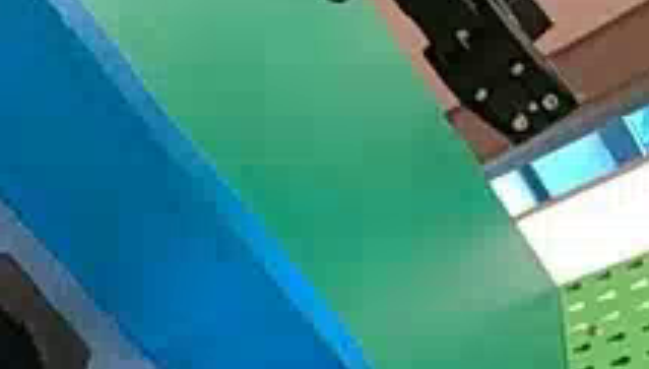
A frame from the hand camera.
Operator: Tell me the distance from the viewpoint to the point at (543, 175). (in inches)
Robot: It's about 143.4 in away.
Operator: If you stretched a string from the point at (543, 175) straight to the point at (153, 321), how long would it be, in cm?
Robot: Looks like 354.8 cm.
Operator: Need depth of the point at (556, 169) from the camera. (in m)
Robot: The depth is 3.652 m.
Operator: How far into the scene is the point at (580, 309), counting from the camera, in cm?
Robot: That's 105.6 cm.
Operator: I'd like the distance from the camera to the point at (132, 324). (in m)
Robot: About 0.329 m from the camera.
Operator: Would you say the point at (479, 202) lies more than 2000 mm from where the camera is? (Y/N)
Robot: N
